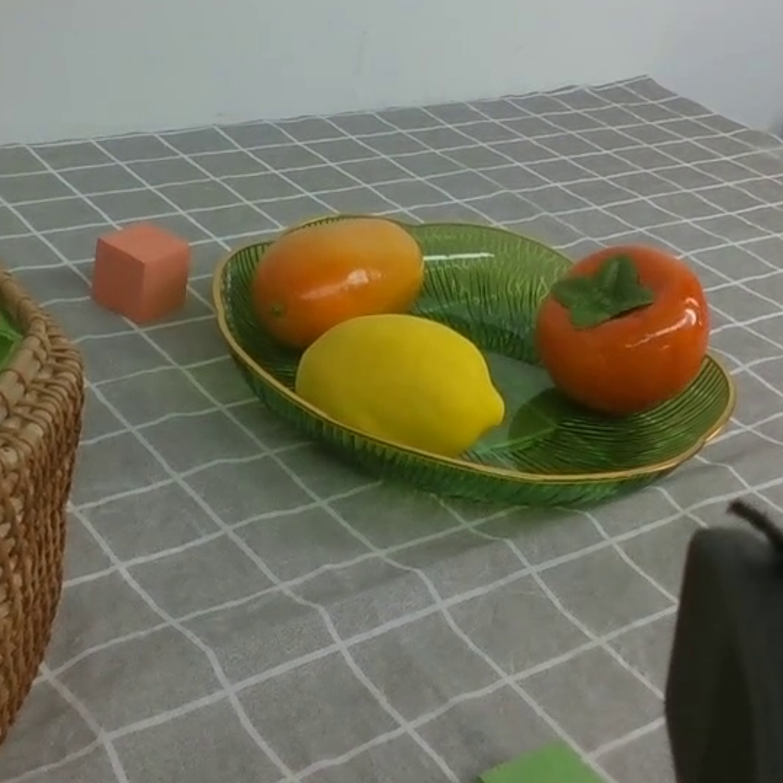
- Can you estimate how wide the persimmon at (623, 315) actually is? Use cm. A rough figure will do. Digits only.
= 8
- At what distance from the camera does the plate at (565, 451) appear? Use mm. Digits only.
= 612
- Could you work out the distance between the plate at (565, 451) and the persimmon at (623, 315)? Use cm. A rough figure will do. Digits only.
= 7
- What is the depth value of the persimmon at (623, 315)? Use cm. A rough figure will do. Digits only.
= 61
